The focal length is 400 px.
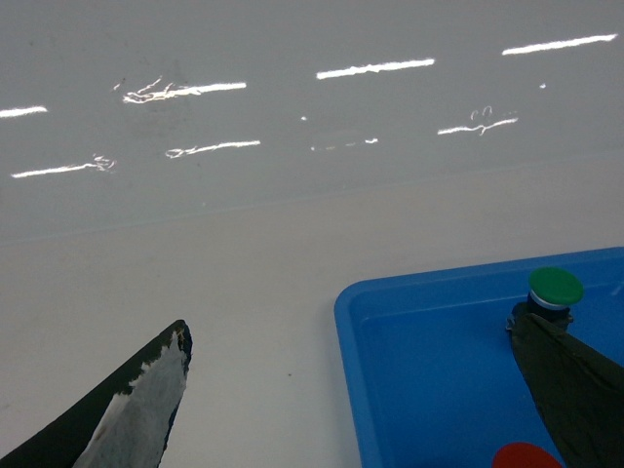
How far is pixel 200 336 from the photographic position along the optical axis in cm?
38.8

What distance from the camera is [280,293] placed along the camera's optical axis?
0.424 meters

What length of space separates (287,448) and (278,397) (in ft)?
0.141

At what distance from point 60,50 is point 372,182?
430mm

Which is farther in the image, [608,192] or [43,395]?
[608,192]

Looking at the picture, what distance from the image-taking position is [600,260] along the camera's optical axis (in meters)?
0.386

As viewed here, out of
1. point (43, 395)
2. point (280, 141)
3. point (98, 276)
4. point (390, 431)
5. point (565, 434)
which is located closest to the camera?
point (565, 434)

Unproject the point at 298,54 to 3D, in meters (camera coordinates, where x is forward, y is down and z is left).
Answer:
(0.508, -0.248, 0.029)

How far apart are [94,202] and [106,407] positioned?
55.3cm

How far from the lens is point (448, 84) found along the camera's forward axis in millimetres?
550

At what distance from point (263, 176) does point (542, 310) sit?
38.7cm

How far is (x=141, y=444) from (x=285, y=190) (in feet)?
1.661

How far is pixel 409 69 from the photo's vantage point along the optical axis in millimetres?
535

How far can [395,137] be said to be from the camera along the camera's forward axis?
564 mm

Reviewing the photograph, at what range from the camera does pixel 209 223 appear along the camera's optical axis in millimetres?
540

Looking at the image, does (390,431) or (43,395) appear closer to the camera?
(390,431)

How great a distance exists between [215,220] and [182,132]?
126 mm

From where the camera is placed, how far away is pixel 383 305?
1.253ft

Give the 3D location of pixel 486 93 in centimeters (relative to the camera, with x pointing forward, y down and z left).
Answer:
(56.2, -21.8, -23.5)

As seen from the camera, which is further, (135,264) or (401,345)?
(135,264)

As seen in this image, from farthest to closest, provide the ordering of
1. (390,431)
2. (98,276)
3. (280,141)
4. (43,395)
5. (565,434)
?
(280,141) > (98,276) > (43,395) > (390,431) > (565,434)

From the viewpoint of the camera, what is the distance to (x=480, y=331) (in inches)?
14.33

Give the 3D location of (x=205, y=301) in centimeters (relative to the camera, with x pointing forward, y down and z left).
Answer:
(42.4, 6.1, 12.5)
